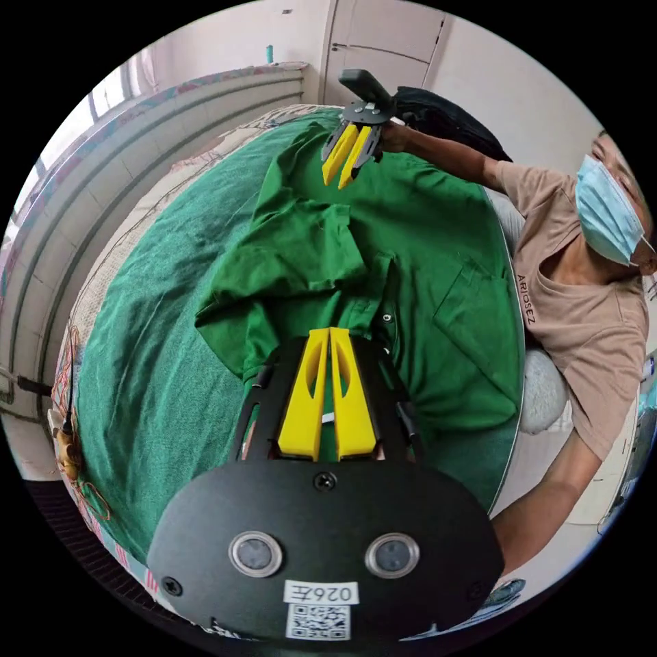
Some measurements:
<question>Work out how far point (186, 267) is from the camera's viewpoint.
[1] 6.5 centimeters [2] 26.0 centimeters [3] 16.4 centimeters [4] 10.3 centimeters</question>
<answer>2</answer>
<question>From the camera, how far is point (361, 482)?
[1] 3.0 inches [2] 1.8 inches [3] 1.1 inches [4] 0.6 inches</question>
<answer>2</answer>
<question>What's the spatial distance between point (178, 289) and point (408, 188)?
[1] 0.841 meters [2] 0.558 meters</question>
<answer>2</answer>
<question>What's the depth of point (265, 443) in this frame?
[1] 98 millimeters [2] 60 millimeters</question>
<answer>2</answer>
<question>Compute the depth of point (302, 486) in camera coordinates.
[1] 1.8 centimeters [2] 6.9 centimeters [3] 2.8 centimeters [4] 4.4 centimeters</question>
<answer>4</answer>
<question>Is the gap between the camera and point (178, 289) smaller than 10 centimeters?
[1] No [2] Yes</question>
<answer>1</answer>
